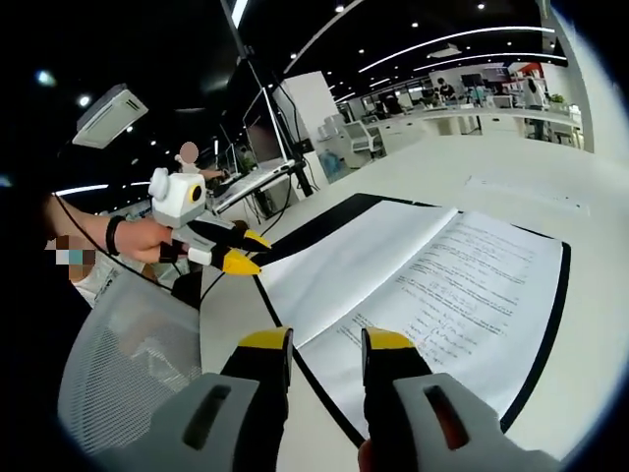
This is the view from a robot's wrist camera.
Between point column 401, row 85 and point column 471, row 218, the more distant from the lens is point column 401, row 85.
Relative to the camera, point column 499, row 214 sits at a depth of 23.5 centimeters.
Measured in 3D, the distance from point column 456, row 195 to point column 221, row 264 is 41.3 centimeters.
